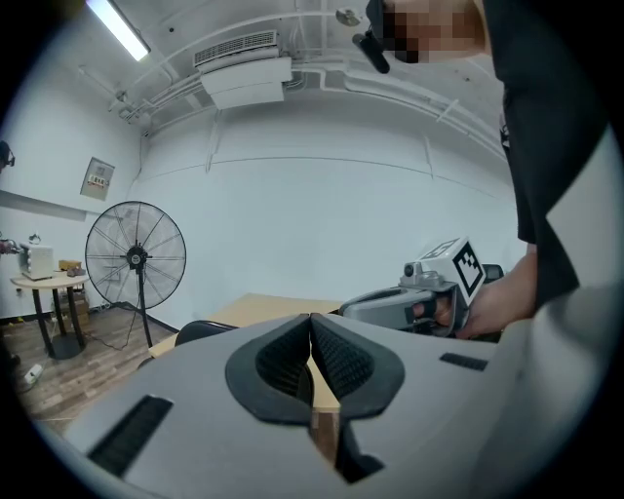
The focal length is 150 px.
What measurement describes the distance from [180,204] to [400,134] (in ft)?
9.646

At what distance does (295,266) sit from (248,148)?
1488 mm

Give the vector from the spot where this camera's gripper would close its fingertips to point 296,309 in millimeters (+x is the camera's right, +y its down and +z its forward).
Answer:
(-113, 444, 977)

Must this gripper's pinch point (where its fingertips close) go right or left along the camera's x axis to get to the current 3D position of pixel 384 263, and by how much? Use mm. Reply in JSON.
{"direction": "right", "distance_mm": 734}

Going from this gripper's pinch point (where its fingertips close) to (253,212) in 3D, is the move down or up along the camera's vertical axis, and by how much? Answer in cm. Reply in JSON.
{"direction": "up", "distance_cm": 39.1}

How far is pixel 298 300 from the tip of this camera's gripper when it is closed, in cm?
128.8

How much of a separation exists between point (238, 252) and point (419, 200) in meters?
2.048

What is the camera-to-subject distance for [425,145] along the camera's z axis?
142.1cm

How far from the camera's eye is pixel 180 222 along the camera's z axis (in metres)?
1.463

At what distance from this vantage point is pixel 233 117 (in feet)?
5.003

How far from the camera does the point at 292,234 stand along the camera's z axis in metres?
1.413

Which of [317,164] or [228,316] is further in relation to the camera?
[317,164]

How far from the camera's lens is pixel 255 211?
4.716 ft

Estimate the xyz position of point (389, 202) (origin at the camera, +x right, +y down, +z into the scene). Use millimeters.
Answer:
(828, -456, 1398)

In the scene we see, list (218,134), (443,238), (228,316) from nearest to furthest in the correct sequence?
(228,316)
(443,238)
(218,134)

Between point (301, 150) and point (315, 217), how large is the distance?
797mm

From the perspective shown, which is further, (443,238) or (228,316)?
(443,238)

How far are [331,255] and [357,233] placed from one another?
0.340 meters

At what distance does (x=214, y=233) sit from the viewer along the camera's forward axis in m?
1.438

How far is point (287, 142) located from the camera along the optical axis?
147.3 centimetres

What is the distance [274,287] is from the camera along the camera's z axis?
1.394 meters

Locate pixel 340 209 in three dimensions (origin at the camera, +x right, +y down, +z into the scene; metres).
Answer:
(0.300, -0.363, 1.411)

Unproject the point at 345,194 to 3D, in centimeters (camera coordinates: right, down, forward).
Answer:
(35.6, -51.9, 141.7)

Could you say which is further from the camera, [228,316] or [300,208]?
[300,208]

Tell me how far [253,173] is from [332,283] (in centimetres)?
143.2

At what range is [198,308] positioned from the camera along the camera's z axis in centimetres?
139.5

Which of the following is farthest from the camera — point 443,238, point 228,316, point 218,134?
point 218,134
